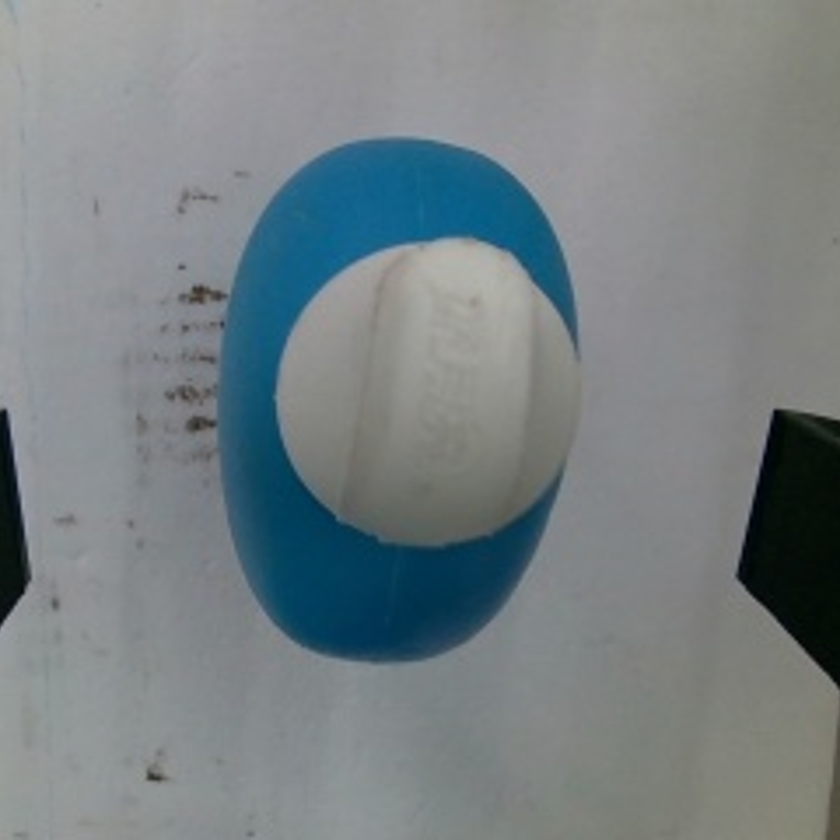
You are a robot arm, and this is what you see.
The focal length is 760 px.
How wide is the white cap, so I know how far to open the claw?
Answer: Just about 3.2 cm.
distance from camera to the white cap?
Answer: It's 7.4 cm away.
